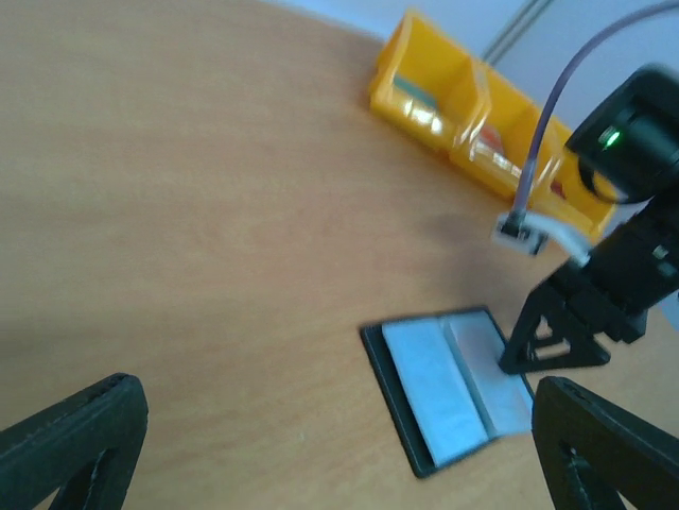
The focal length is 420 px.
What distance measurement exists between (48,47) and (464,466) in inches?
16.35

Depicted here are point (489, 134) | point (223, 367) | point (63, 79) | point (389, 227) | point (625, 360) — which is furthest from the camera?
point (489, 134)

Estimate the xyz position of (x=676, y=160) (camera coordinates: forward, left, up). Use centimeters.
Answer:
(24.4, -20.2, 5.4)

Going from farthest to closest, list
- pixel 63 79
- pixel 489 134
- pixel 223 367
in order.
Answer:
pixel 489 134
pixel 63 79
pixel 223 367

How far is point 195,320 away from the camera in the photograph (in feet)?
0.79

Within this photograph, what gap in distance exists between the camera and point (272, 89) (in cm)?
41.2

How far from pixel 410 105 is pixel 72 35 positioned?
323mm

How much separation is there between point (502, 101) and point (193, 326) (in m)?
0.55

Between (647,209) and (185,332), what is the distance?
1.017 ft

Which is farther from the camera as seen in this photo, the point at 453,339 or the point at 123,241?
the point at 453,339

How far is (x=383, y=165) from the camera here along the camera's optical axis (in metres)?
0.44

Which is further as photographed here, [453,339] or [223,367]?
[453,339]

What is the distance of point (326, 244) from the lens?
0.33m

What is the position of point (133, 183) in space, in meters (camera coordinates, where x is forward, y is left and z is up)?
(0.269, 0.132, 0.045)

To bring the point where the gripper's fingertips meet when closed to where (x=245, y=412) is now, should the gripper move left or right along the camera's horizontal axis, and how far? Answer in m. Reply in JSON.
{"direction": "left", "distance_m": 0.050}

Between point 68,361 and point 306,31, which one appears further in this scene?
point 306,31

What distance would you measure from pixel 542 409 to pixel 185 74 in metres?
0.37

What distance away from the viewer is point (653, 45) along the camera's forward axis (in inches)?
25.36

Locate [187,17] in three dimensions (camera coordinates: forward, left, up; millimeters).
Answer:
(408, 148, 232)

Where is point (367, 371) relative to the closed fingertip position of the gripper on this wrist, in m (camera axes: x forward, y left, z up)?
(0.187, -0.021, -0.047)

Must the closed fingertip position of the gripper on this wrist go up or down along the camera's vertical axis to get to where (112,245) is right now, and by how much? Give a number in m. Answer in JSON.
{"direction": "up", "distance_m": 0.037}

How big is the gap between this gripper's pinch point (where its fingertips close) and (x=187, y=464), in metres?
0.14

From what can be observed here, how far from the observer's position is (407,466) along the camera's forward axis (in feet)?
0.84

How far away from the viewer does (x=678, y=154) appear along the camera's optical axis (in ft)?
0.80

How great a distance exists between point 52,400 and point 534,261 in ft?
1.58

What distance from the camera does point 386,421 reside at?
0.27 meters

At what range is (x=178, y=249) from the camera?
0.26 meters
